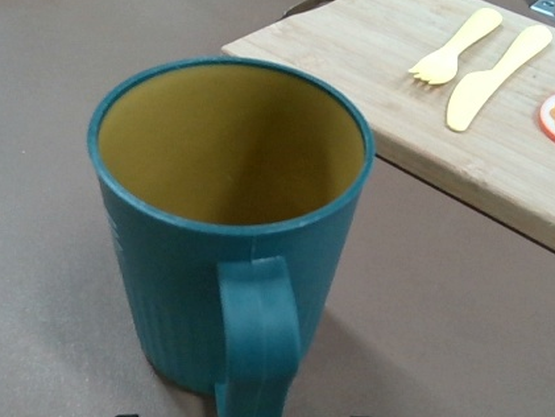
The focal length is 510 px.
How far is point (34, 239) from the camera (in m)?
0.241
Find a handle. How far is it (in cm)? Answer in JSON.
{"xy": [255, 288], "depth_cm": 12.5}
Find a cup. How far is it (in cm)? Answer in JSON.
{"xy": [232, 162], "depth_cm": 20.3}
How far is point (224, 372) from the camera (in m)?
0.174
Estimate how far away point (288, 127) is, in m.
0.185
